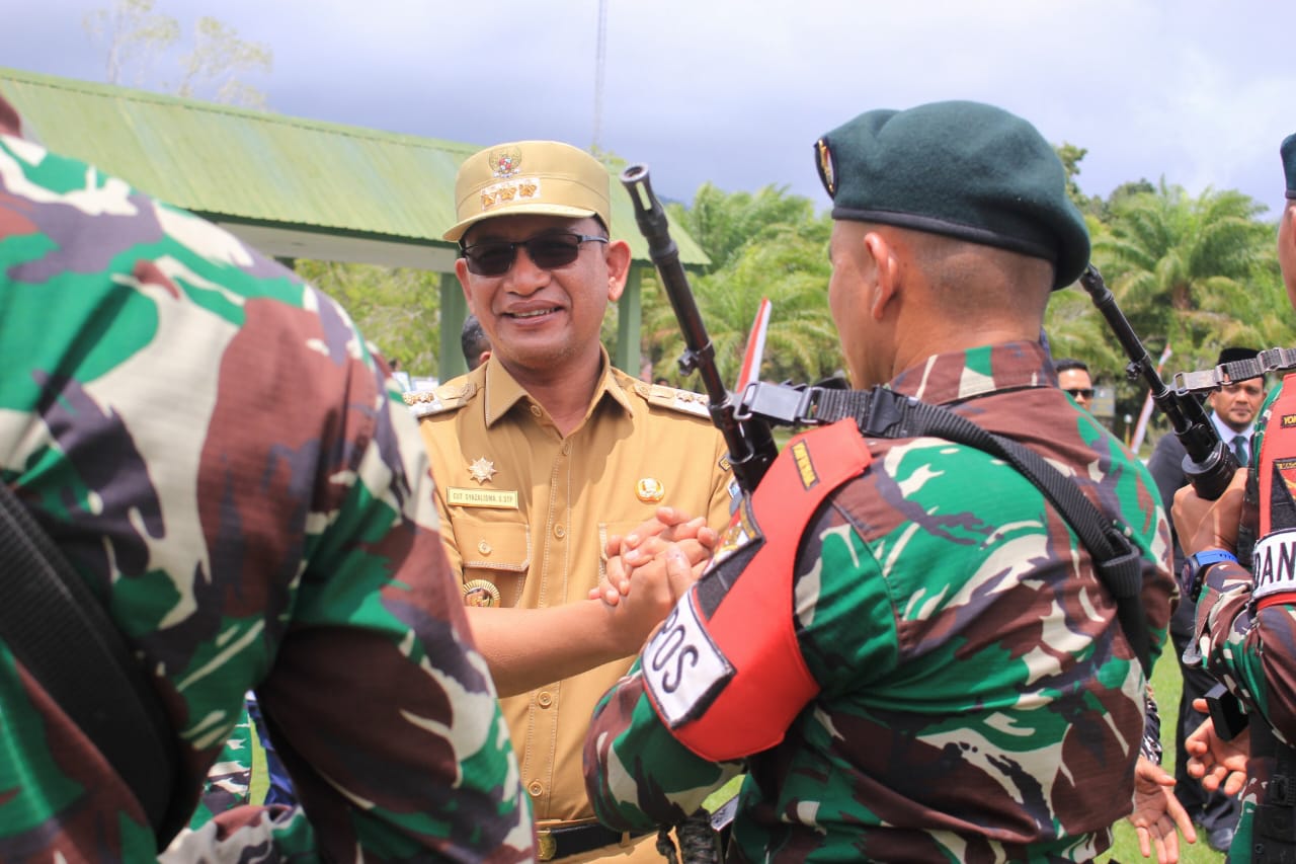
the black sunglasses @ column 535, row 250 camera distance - 1.76m.
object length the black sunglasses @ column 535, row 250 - 0.14m.
